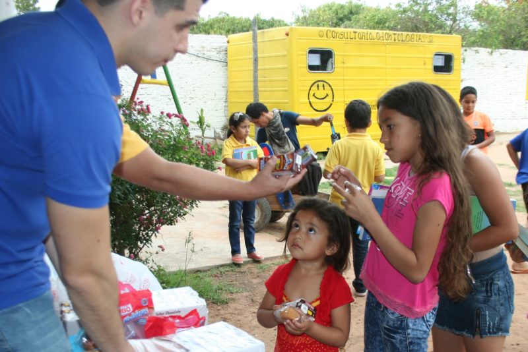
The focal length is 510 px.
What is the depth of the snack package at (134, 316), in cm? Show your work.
Endpoints: (136, 290), (136, 338)
Actual size ~ 21.3 cm
Size in pixels = 338 - 290 = 48 px
Depth = focal length * actual size / size in pixels = 510 * 21.3 / 48 = 226.3 cm
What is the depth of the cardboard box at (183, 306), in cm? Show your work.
Endpoints: (152, 297), (207, 308)
Actual size ~ 27.9 cm
Size in pixels = sqrt((207 - 152)**2 + (308 - 297)**2) = 56 px
Depth = focal length * actual size / size in pixels = 510 * 27.9 / 56 = 254.1 cm
